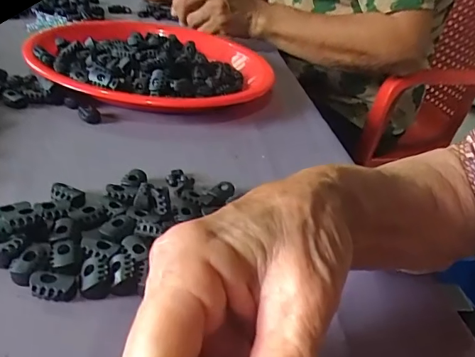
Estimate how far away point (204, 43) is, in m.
0.475
